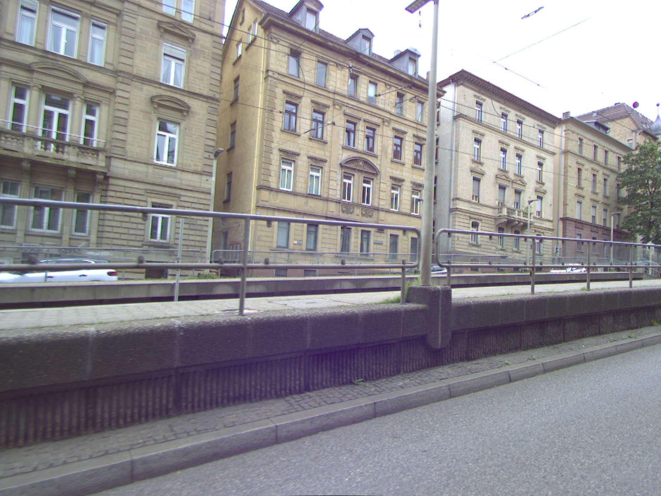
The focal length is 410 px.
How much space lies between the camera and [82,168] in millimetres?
19053

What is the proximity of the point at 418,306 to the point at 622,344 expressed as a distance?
14.3 ft

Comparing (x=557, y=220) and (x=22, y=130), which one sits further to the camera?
(x=557, y=220)

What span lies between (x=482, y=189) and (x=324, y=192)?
1634 cm

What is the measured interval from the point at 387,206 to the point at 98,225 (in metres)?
18.1

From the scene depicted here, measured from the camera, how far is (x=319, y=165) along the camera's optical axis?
26336mm

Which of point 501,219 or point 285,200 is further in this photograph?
point 501,219

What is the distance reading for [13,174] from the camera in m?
17.9

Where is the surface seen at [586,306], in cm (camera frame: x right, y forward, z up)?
(441, 692, -97)

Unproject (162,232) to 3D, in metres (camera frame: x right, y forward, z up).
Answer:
(-8.69, 21.19, 0.78)

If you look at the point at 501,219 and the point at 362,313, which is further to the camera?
the point at 501,219

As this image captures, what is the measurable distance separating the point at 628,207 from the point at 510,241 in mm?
27257

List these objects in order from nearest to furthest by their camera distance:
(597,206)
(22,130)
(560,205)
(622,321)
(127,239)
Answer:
(622,321)
(22,130)
(127,239)
(560,205)
(597,206)

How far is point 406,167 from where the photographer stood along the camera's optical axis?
30.4 m

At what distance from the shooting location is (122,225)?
19919 mm

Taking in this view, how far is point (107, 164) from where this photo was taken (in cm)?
1964

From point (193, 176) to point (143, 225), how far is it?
3.54 m

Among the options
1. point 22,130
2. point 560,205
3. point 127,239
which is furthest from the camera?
point 560,205

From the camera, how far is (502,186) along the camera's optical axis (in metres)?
37.1

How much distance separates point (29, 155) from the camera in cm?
1731

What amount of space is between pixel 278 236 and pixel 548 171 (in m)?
31.1

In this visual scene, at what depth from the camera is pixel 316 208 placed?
2590 centimetres

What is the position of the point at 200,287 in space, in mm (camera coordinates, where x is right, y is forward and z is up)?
(-3585, 11269, -1045)
